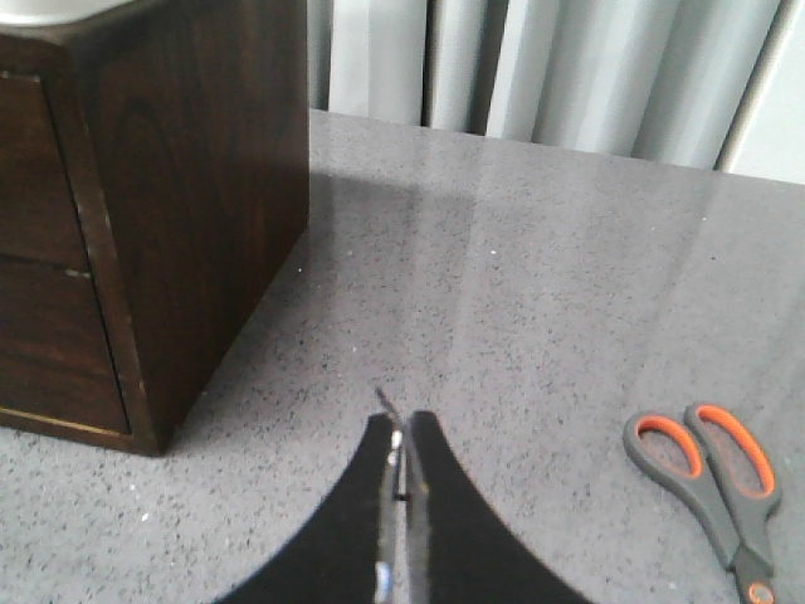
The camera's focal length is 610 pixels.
<question>Because of the scissors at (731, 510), which side of the frame is the risky lane, right or left?</question>
<answer>right</answer>
<question>Suppose two copies of the scissors slid sideways at the same speed in opposite directions. Which way, right or left, is the one that exits the photo first going?</question>
<answer>right</answer>
